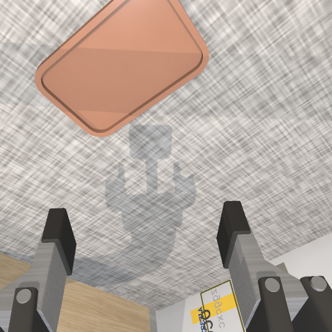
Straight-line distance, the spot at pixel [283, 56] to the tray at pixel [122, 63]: 19.7 cm.
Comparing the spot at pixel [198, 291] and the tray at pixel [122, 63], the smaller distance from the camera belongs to the tray at pixel [122, 63].
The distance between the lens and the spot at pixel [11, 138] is 42.1 cm.
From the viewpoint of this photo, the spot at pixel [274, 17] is 35.5 cm away.
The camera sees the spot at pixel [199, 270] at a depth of 73.6 cm.
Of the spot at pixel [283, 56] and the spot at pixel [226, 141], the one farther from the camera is the spot at pixel [226, 141].
